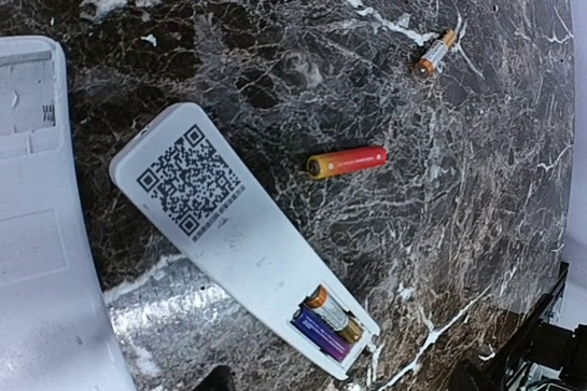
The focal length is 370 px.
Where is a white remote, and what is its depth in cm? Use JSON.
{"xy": [217, 209], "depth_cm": 11.6}
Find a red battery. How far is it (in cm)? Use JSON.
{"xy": [346, 161], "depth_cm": 16.5}
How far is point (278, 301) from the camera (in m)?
0.14
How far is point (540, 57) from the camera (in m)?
0.35
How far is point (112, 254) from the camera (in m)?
0.11
